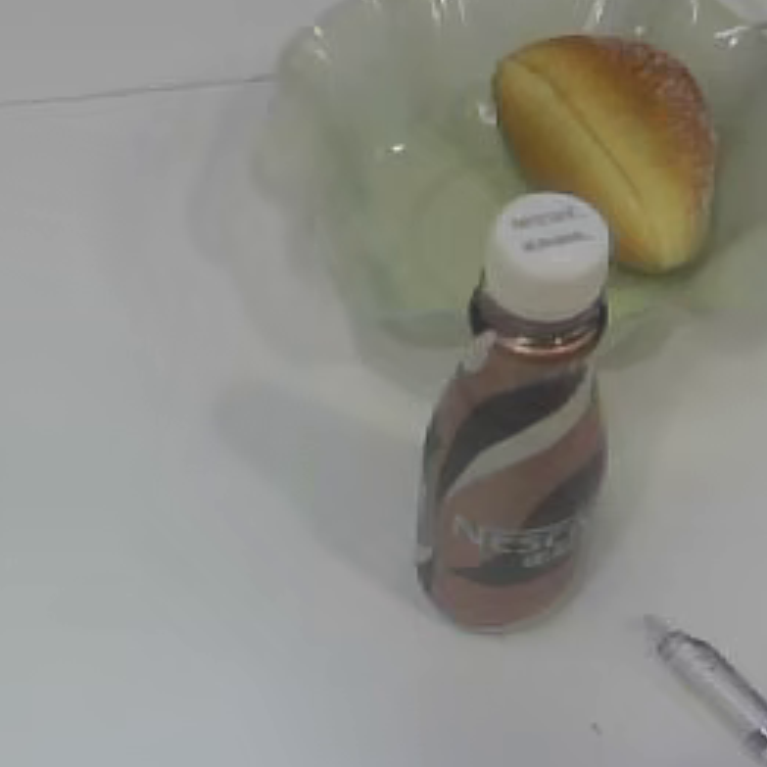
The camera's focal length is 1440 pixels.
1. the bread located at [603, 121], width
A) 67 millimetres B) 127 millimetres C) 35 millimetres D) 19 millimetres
A
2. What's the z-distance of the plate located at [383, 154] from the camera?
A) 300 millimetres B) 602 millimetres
B
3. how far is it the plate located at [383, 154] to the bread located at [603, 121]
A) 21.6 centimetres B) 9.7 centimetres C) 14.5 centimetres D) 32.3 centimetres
B
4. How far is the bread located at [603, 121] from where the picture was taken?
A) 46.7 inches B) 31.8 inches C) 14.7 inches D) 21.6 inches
D
